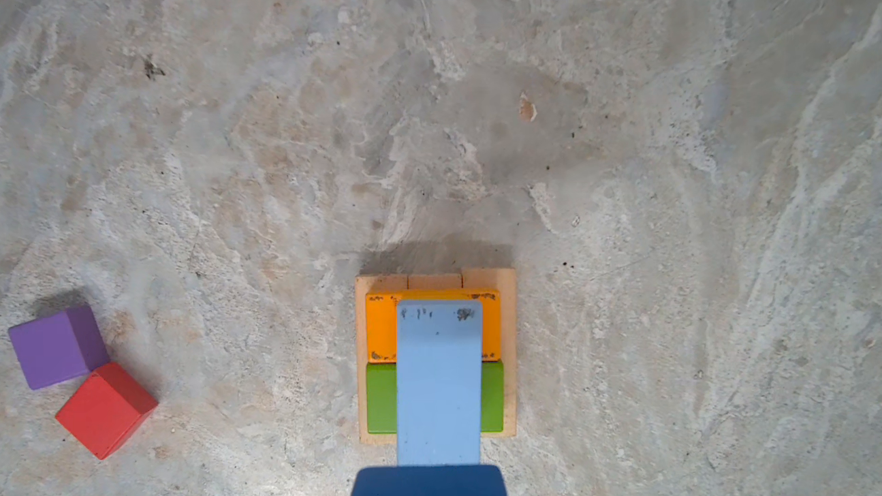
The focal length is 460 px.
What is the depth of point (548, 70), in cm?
21.4
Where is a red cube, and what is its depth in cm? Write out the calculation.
Pixel: (109, 404)
Endpoints: (81, 386), (132, 433)
Size in the image = √((132 − 81)² + (433 − 386)²) = 69 px
Physical size ≈ 3.1 cm
Distance = focal length × physical size / size in the image = 460 × 3.1 / 69 = 20.7 cm
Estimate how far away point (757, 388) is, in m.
0.23
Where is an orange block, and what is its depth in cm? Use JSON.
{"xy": [382, 302], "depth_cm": 19.7}
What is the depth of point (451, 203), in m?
0.22
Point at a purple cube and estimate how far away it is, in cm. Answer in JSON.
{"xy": [59, 347], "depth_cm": 21.3}
